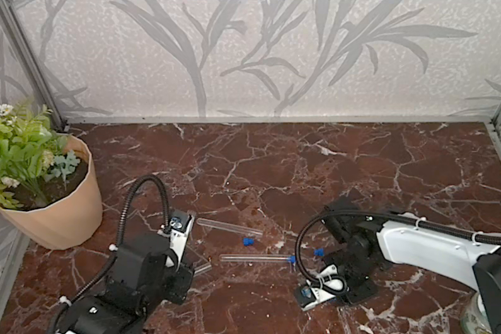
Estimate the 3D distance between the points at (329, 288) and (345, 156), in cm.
43.6
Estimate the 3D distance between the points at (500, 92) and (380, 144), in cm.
34.5
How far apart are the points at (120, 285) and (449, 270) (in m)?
0.420
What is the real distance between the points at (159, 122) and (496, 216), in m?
0.857
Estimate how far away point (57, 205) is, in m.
0.847
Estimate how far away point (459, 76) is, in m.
1.174
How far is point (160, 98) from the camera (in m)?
1.221
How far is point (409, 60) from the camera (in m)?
1.136
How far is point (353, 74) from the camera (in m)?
1.171
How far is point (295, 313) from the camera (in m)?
0.899
